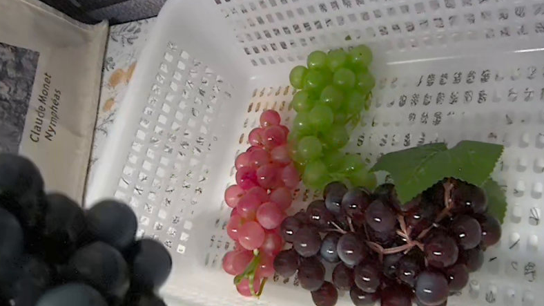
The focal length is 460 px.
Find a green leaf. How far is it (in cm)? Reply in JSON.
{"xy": [416, 167], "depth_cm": 26.7}
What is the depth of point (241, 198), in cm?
34.7
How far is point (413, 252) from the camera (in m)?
0.28
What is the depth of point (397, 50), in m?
0.38
